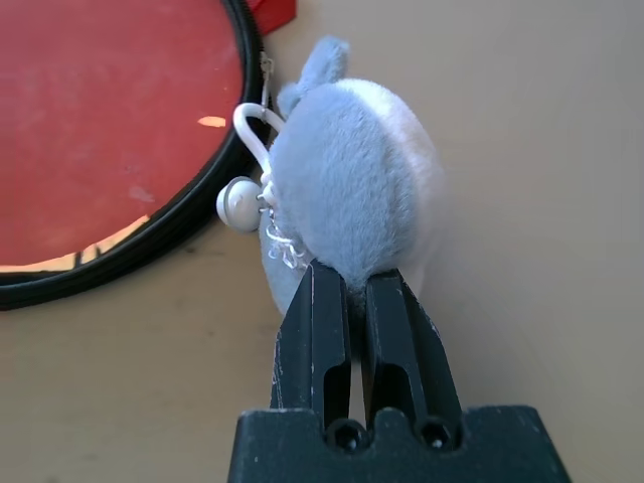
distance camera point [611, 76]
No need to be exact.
22 cm
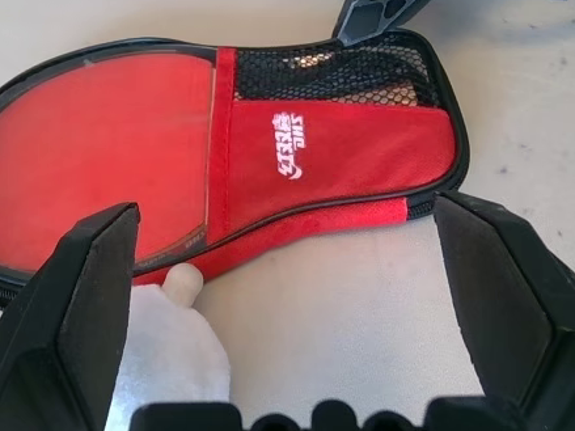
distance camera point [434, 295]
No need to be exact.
23 cm
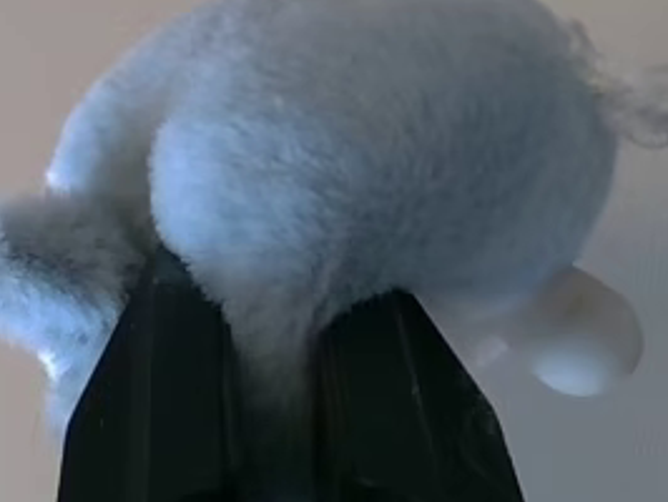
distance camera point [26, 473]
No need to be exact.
21 cm
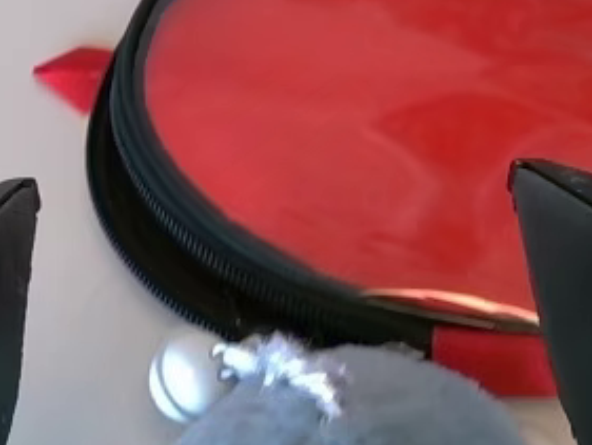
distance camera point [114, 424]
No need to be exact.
21 cm
